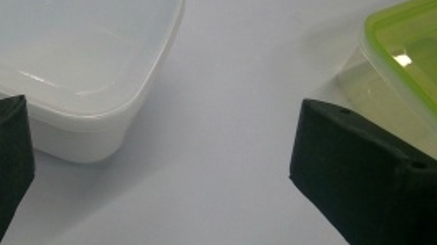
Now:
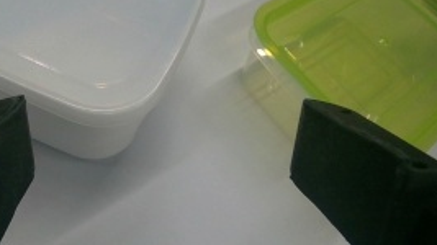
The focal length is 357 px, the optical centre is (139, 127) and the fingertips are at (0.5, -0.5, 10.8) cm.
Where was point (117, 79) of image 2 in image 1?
[102, 86]
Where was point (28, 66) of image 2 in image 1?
[17, 78]
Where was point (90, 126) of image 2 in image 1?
[78, 131]
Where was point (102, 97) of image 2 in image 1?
[87, 104]
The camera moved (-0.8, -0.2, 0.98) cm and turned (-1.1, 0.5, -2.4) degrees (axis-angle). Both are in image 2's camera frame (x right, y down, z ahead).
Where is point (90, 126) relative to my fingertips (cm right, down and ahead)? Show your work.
Match in image 1: (78, 131)
Lens distortion: small
Without the rotation = (78, 131) rotated by (1.1, -0.5, 2.4) degrees = (75, 122)
Disparity in x = 75 - 90 = -15 px
Pixels from centre = 75 - 139 = -64 px
Depth = (focal length · move right - pixels from centre · move ahead) / disparity = (357 · (-0.8) - (-64) · 0.98) / (-15) = (-285.6 - (-62.72)) / (-15) = -222.88 / (-15) = 14.9 cm
Right of the camera = (x - centre x) · depth / focal length = (90 - 139) · 14.9 / 357 = -2.0 cm
Down from the camera = (y - centre y) · depth / focal length = (126 - 127) · 14.9 / 357 = 0.0 cm
From the fingertips = (right, down, depth) - fingertips = (-2.0, 0.0, 14.9) - (0.5, -0.5, 10.8) = (-2.5, 0.5, 4.1) cm
Would closing now pinch that exact spot? no
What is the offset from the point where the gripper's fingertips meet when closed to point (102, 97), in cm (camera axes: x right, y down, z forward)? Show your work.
Match in image 1: (87, 104)
Lens distortion: small
Without the rotation = (87, 104) rotated by (1.1, -0.5, 2.4) degrees = (85, 95)
Disparity in x = 85 - 102 = -17 px
Pixels from centre = 85 - 139 = -54 px
Depth = (focal length · move right - pixels from centre · move ahead) / disparity = (357 · (-0.8) - (-54) · 0.98) / (-17) = (-285.6 - (-52.92)) / (-17) = -232.68 / (-17) = 13.7 cm
Right of the camera = (x - centre x) · depth / focal length = (102 - 139) · 13.7 / 357 = -1.4 cm
Down from the camera = (y - centre y) · depth / focal length = (97 - 127) · 13.7 / 357 = -1.2 cm
From the fingertips = (right, down, depth) - fingertips = (-1.4, -1.2, 13.7) - (0.5, -0.5, 10.8) = (-1.9, -0.7, 2.9) cm
Would closing now pinch that exact spot? no
